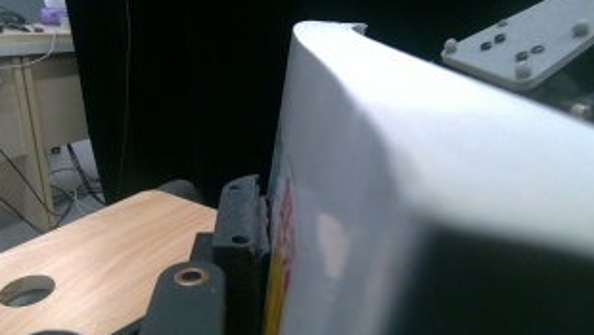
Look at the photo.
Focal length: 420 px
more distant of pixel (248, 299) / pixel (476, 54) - pixel (476, 54)
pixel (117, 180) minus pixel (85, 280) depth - 1.09 m
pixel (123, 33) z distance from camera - 1.31 m
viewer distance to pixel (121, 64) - 1.34 m
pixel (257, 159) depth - 1.49 m
